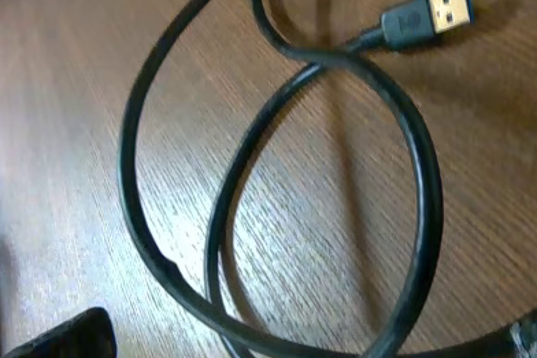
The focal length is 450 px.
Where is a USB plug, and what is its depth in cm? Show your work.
Pixel: (437, 13)
Edges: (384, 32), (470, 3)
Span in the image = √((470 − 384)² + (32 − 3)²) = 91 px
Actual span ≈ 3.0 cm
Depth = focal length × actual span ÷ span in the image = 450 × 3.0 ÷ 91 = 14.8 cm
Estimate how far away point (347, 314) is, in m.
0.14
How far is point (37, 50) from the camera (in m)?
0.40
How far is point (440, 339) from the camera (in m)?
0.12
